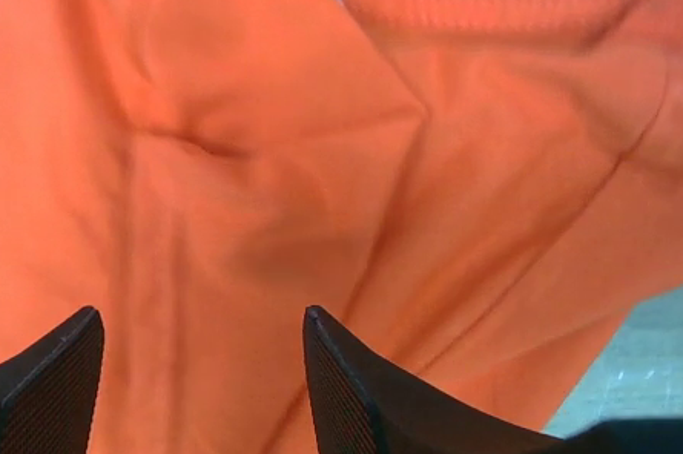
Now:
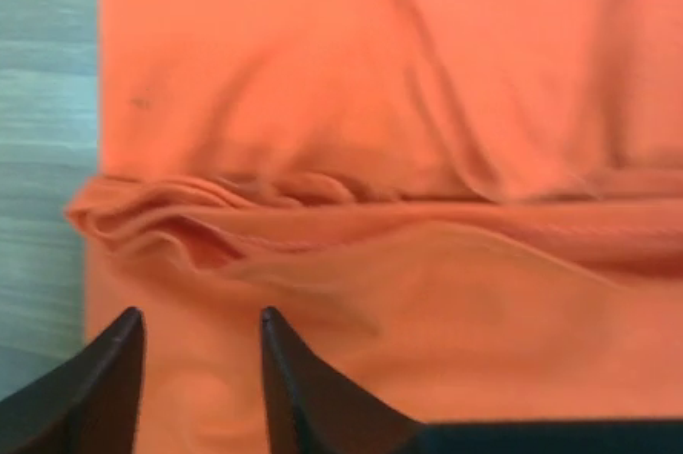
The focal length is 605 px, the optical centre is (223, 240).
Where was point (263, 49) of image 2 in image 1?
hidden
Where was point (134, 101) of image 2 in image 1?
out of view
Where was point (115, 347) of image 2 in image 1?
on the gripper
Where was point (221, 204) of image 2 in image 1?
out of view
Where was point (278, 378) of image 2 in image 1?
on the gripper
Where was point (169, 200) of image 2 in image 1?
out of view
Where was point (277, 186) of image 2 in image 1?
out of view
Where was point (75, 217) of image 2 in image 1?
out of view
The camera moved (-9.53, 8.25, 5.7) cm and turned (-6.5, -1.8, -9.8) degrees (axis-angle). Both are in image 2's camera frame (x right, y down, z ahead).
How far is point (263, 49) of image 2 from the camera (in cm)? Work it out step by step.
Match in image 1: hidden, so can't triangulate
Estimated depth ≈ 19.4 cm
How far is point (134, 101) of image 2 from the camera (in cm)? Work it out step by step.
Match in image 1: out of view, so can't triangulate
Estimated depth ≈ 21.2 cm
